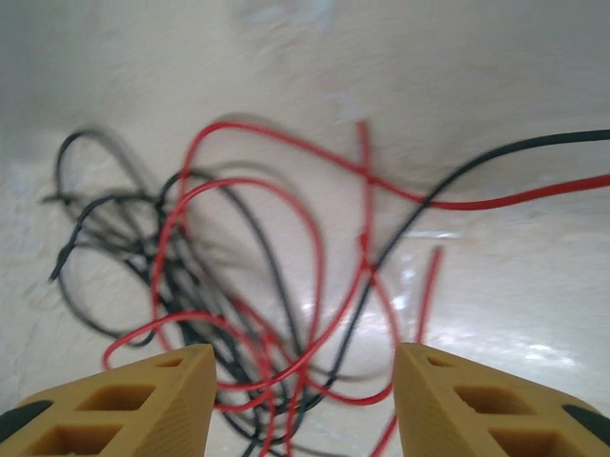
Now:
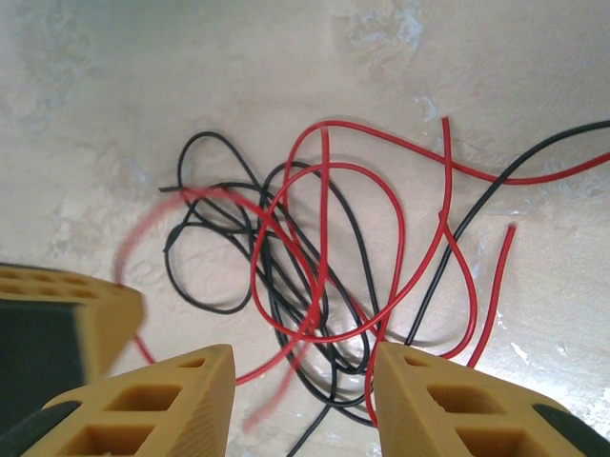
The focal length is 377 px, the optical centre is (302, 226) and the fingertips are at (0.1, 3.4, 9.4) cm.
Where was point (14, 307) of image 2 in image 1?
out of view
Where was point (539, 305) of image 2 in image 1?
[473, 339]
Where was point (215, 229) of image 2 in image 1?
[108, 252]
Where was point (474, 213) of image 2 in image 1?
[399, 238]
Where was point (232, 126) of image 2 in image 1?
[115, 124]
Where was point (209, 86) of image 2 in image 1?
[81, 71]
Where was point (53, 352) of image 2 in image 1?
out of view
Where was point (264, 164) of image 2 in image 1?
[157, 172]
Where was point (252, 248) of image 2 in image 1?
[151, 273]
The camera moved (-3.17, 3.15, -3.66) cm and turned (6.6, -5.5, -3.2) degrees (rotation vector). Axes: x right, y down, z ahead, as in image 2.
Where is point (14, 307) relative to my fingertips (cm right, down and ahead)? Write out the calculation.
Same point in image 1: out of view, so can't triangulate
Depth by eye ≈ 11.9 cm
Right of the camera = (x − centre x) × depth ÷ focal length = (14 − 302) × 11.9 ÷ 377 = -9.1 cm
Down from the camera = (y − centre y) × depth ÷ focal length = (307 − 226) × 11.9 ÷ 377 = 2.6 cm
Offset = (right, down, depth) − fingertips = (-9.1, 2.6, 11.9) − (0.1, 3.4, 9.4) = (-9.2, -0.8, 2.5) cm
If I closed now, would that point be between the fingertips? no
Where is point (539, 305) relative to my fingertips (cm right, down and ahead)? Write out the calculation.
Same point in image 1: (473, 339)
Lens distortion: small
Corrected for the turn = (473, 339) rotated by (-6.6, 5.5, 3.2) degrees = (519, 407)
Shift in y = 407 − 305 = 102 px
Pixels from centre = 407 − 226 = 181 px
Depth = (focal length × move down − pixels from centre × move ahead) ÷ shift = (377 × 3.15 − 181 × (-3.66)) ÷ 102 = (1187.55 − (-662.46)) ÷ 102 = 1850.01 ÷ 102 = 18.1 cm
Right of the camera = (x − centre x) × depth ÷ focal length = (539 − 302) × 18.1 ÷ 377 = 11.4 cm
Down from the camera = (y − centre y) × depth ÷ focal length = (305 − 226) × 18.1 ÷ 377 = 3.8 cm
Offset = (right, down, depth) − fingertips = (11.4, 3.8, 18.1) − (0.1, 3.4, 9.4) = (11.3, 0.4, 8.7) cm
If I closed now, would that point be between the fingertips? no
